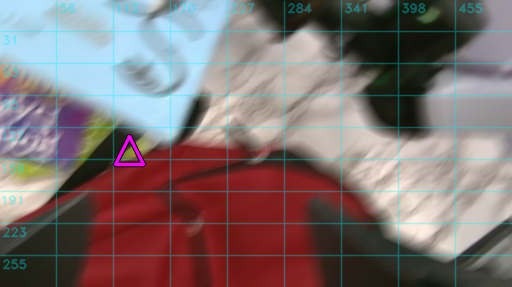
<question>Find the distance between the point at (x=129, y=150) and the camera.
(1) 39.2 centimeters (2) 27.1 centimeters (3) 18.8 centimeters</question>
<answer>(1)</answer>
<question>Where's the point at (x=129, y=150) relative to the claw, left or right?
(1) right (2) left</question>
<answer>(2)</answer>
